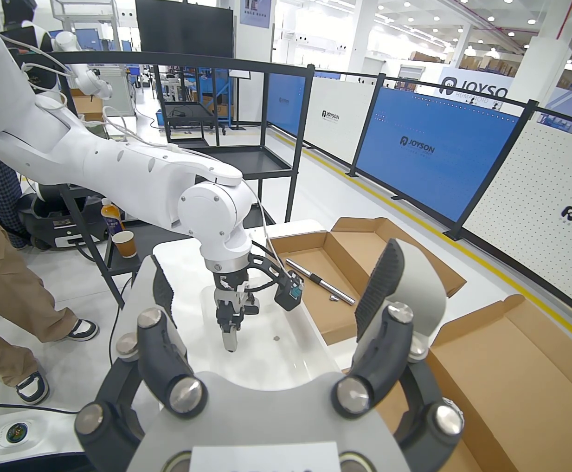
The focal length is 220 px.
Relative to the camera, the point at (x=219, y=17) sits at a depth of two hundred centimetres.
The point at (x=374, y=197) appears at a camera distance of two hundred twenty centimetres.
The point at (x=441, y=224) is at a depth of one hundred ninety-three centimetres.
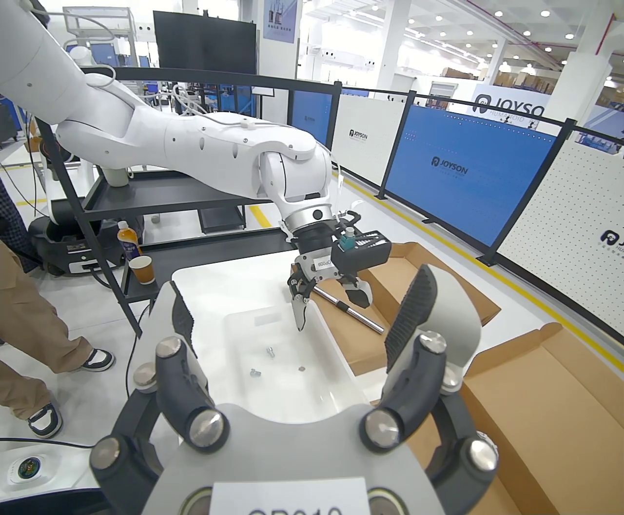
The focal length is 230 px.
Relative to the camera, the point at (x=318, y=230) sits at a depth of thirty-five centimetres.
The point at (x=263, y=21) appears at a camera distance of two hundred thirty-eight centimetres.
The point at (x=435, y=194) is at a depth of two hundred seven centimetres.
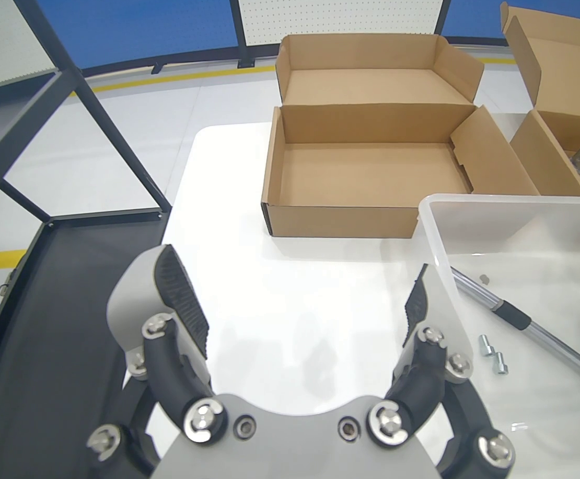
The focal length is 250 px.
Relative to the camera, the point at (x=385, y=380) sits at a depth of twenty-five centimetres.
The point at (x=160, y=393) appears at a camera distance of seven centimetres.
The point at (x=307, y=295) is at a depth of thirty centimetres.
